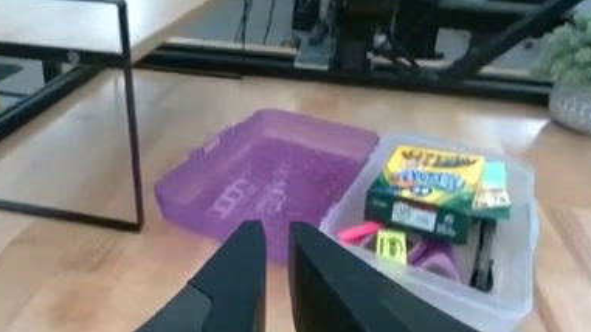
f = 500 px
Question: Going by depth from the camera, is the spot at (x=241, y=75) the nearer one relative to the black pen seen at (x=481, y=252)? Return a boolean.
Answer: false

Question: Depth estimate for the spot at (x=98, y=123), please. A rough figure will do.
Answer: roughly 552 millimetres

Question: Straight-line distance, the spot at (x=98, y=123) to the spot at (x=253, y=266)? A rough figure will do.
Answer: roughly 522 millimetres

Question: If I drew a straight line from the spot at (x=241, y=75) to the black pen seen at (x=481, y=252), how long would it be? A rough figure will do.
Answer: roughly 465 millimetres

